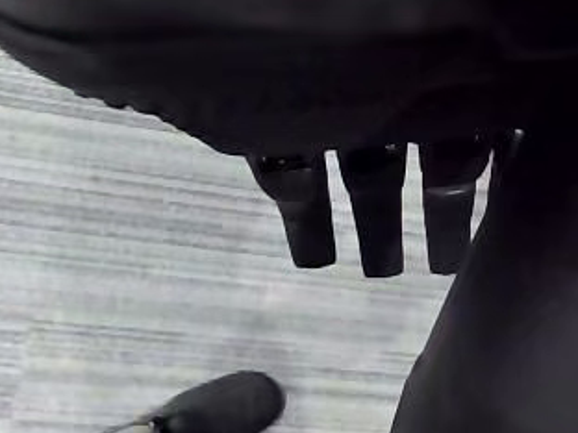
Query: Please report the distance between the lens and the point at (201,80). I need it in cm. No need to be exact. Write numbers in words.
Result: Seven centimetres
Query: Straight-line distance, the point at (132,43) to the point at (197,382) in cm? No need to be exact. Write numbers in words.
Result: Fifty-nine centimetres
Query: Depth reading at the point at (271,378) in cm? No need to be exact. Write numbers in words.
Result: Fifty-nine centimetres
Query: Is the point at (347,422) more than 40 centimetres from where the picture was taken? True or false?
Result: True
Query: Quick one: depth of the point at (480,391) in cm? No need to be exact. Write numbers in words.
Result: Six centimetres
